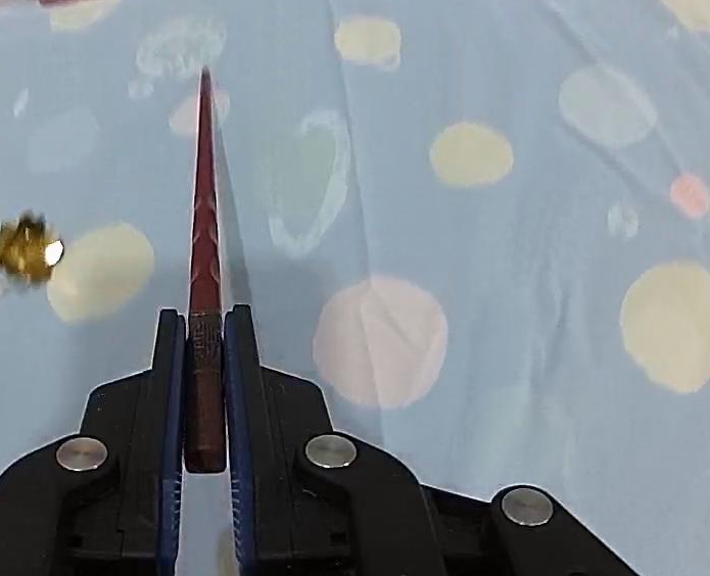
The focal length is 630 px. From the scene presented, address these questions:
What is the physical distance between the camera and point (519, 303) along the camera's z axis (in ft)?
0.705

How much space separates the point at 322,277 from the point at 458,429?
0.074 m

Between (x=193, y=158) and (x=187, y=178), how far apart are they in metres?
0.011

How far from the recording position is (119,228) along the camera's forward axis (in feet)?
0.813

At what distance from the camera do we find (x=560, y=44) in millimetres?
278

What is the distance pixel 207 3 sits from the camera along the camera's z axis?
1.060ft

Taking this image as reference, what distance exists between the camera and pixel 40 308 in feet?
0.757

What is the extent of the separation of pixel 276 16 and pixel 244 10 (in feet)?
0.067

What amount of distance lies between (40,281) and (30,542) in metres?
0.204

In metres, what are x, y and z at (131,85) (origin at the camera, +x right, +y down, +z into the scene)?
(-0.112, -0.102, 0.294)

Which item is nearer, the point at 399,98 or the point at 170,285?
the point at 170,285

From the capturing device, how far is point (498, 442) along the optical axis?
192mm

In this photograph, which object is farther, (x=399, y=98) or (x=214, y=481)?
(x=399, y=98)

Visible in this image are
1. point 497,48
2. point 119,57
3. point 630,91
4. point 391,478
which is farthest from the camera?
point 119,57

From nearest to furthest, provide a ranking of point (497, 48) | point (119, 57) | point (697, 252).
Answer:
point (697, 252), point (497, 48), point (119, 57)

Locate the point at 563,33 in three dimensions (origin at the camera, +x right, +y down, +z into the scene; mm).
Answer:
(107, -117, 282)

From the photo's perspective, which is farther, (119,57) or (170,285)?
(119,57)

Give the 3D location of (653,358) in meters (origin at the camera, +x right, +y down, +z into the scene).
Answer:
(0.102, 0.027, 0.199)

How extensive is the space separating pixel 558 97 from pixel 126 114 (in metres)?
0.203

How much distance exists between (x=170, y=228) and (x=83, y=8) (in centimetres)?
19.6

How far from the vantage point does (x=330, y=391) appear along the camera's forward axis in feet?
0.675

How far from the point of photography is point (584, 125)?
0.251 meters

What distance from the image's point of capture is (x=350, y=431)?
19.8 centimetres
